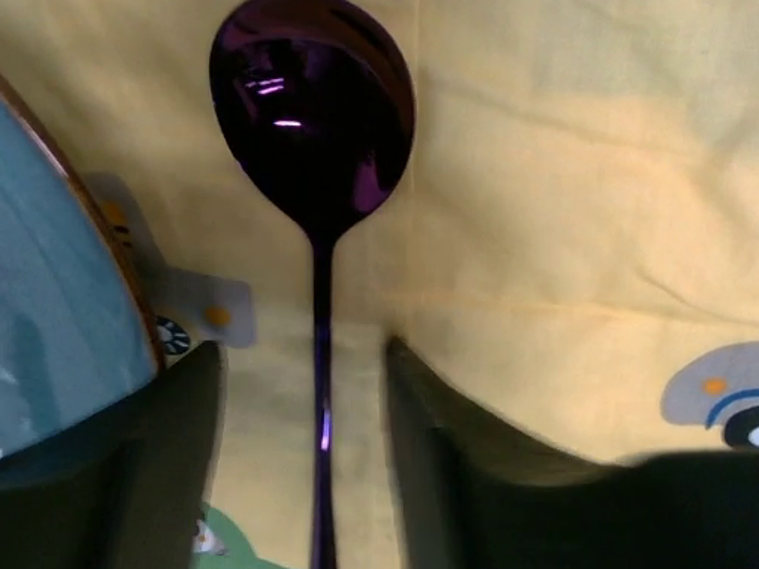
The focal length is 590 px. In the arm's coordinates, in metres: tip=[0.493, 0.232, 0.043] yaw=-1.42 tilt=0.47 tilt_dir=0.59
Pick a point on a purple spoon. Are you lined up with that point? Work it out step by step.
Purple spoon: pixel (316, 106)
Spot straight below the gripper: (308, 335)
Gap right in the picture ≈ 0.006 m
Gap up in the picture ≈ 0.060 m
Picture right, in the arm's axes = (cos(yaw), sin(yaw)) = (cos(-1.42), sin(-1.42)) = (0.150, -0.989)
Picture up, in the arm's axes = (-sin(yaw), cos(yaw)) = (0.989, 0.150)
Move = gap right · picture right + gap up · picture up = 0.006 · (0.150, -0.989) + 0.060 · (0.989, 0.150) = (0.060, 0.003) m
Target = tip + move = (0.493, 0.232) + (0.060, 0.003) = (0.553, 0.235) m
Length of the move = √(0.060² + 0.003²) = 0.060 m
Lined up (within 0.02 m)? 0.060 ≥ 0.02, so no
